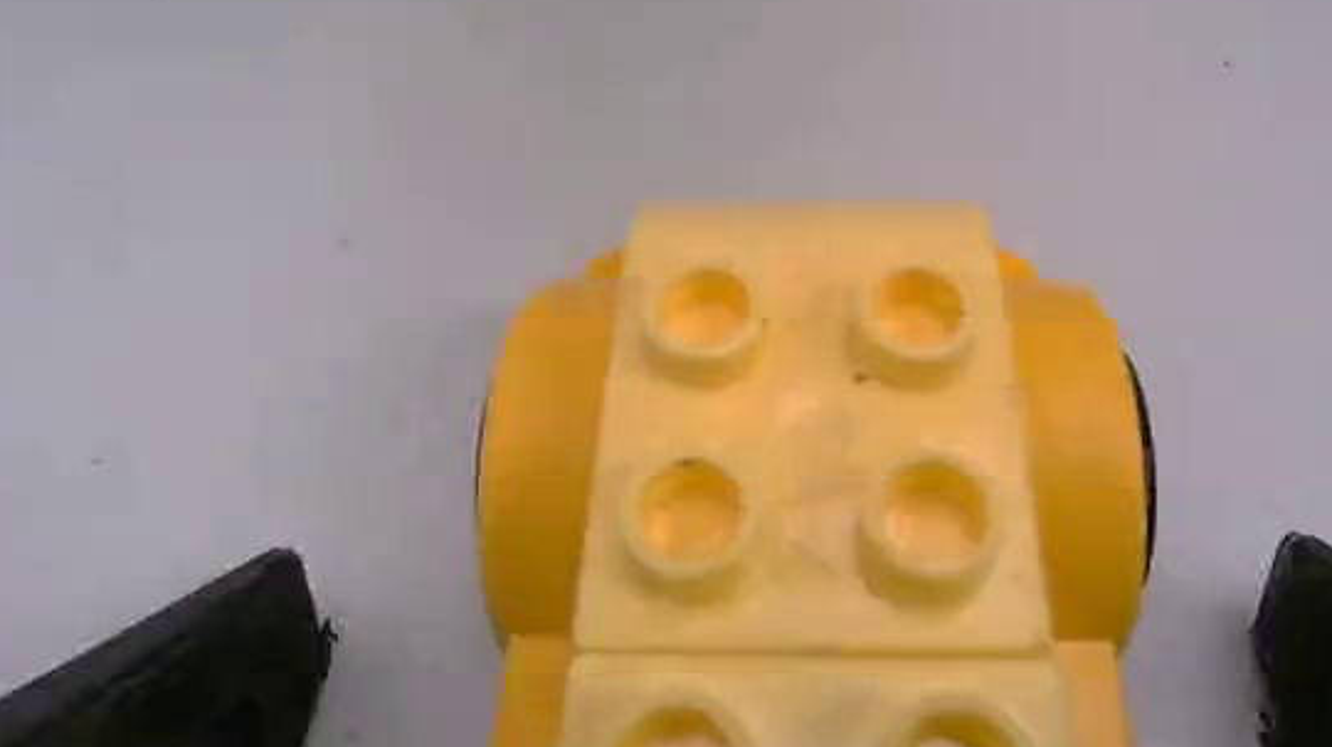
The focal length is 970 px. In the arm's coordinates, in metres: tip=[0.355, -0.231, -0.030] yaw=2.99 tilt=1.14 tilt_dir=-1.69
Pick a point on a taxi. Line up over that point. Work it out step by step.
Taxi: pixel (812, 484)
Where the gripper would land: (788, 597)
Offset right in the image ≈ 0.003 m
Offset up in the image ≈ -0.003 m
Image right, in the arm's axes = (cos(yaw), sin(yaw)) = (cos(2.99), sin(2.99)) = (-0.989, 0.151)
Image up, in the arm's axes = (-sin(yaw), cos(yaw)) = (-0.151, -0.989)
Move = offset right × image right + offset up × image up = 0.003 × (-0.989, 0.151) + (-0.003) × (-0.151, -0.989) = (-0.003, 0.003) m
Target = tip + move = (0.355, -0.231) + (-0.003, 0.003) = (0.352, -0.228) m
Distance to move = √((-0.003)² + 0.003²) = 0.004 m
Already lined up (within 0.02 m)? 0.004 < 0.02, so yes
